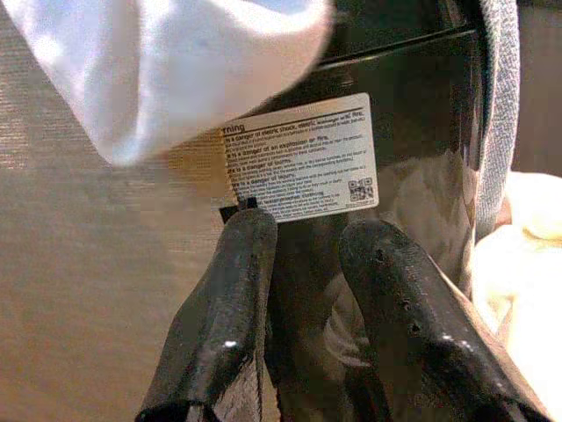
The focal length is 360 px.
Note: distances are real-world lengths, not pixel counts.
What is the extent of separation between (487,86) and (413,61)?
0.031 meters

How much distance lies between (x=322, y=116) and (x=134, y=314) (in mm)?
146

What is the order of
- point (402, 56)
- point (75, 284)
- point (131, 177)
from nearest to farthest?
point (402, 56), point (131, 177), point (75, 284)

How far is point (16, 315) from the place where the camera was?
0.217m

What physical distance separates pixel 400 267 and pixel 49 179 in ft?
0.508

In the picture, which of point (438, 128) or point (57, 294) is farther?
point (57, 294)

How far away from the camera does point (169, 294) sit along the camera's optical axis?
178 millimetres

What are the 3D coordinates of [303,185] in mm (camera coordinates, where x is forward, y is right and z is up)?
(137, 11, 8)

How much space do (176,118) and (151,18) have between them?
23mm

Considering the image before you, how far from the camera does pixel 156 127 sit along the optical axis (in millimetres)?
95

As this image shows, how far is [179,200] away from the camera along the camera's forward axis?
0.478ft

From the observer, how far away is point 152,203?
15.0cm

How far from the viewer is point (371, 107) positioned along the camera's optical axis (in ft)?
0.396

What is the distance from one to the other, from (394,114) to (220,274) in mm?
88

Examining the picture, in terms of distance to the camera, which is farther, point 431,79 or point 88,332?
point 88,332

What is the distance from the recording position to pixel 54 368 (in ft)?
0.785

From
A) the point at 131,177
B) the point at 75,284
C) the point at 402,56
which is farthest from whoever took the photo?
the point at 75,284

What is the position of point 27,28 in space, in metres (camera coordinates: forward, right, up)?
(0.109, -0.076, 0.054)

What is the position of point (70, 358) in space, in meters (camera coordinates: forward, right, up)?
(0.229, -0.132, -0.099)

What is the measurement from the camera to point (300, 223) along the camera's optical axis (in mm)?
144

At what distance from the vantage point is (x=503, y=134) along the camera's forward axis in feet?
0.446

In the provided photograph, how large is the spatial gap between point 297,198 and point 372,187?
2.9 cm

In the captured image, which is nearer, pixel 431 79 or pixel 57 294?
pixel 431 79
